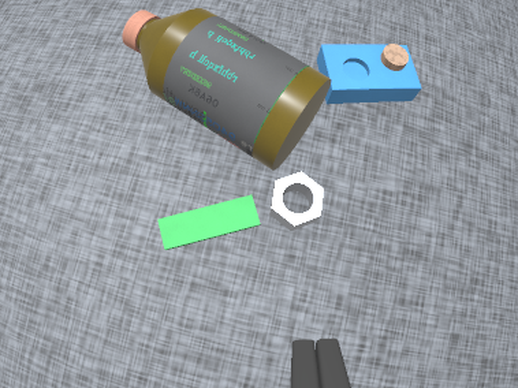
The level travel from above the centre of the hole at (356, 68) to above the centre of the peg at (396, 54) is 0.034 m.
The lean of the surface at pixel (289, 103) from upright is 73°.
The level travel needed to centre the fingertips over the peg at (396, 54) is 0.219 m.
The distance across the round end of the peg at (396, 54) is 0.021 m.
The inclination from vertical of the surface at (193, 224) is 90°.
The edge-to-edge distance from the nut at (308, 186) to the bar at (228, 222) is 0.008 m.
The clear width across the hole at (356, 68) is 0.021 m.
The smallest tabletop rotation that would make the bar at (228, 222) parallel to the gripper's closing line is 15°.
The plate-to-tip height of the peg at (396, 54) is 0.008 m.
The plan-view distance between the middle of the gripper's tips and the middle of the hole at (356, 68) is 0.196 m.
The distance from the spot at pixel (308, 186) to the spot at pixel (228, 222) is 0.057 m.
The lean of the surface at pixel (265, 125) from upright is 44°.
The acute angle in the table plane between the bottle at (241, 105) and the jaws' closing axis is 35°.
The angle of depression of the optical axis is 73°.
